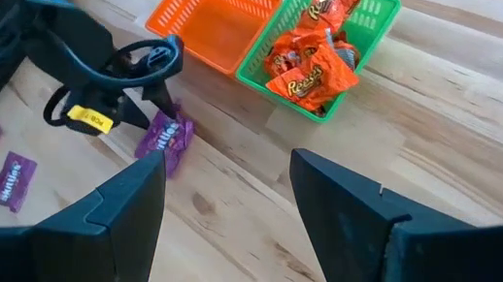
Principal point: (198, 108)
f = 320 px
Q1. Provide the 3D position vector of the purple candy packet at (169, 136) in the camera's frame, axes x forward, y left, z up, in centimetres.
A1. (41.1, 4.7, -3.5)

